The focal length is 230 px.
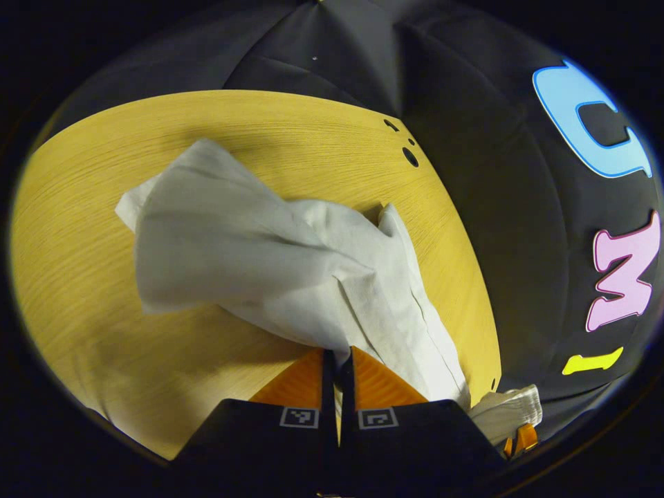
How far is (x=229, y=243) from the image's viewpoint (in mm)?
111

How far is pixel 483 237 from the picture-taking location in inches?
15.78

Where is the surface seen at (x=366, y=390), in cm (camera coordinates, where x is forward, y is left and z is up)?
(7.6, -1.4, -6.9)

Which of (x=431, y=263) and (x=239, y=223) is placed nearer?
(x=239, y=223)

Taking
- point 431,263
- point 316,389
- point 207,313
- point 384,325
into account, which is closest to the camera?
point 316,389

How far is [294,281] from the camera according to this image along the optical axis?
12.8 cm

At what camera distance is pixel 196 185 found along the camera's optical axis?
0.360ft

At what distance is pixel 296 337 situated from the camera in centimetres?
12.6

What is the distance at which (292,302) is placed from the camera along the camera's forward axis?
0.127 metres

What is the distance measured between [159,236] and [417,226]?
0.292m

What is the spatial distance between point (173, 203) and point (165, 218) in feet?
0.038

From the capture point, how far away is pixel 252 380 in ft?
0.342

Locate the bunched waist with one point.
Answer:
(510, 410)

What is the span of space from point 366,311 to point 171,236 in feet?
0.465

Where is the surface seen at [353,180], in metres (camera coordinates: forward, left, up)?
(0.230, -0.023, 0.085)

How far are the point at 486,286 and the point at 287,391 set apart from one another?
0.539 metres

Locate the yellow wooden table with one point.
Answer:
(85, 291)

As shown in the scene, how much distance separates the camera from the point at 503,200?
1.065 feet

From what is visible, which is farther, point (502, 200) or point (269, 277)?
point (502, 200)
